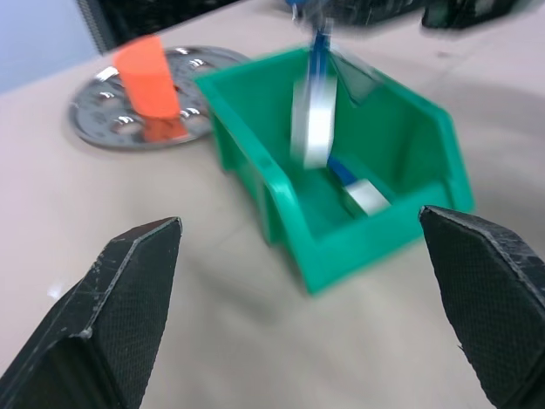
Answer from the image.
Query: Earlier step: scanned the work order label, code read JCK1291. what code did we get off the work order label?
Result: The work order label read JCK1291.
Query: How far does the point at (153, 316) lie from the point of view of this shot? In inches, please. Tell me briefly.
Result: The camera is 3.0 inches from the point at (153, 316).
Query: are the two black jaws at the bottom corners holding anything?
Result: No, they're open with nothing between them.
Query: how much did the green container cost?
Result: can't tell from the photo
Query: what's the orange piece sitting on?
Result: a round grey plate with holes
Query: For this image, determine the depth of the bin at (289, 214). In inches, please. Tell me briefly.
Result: Depth: 7.2 inches.
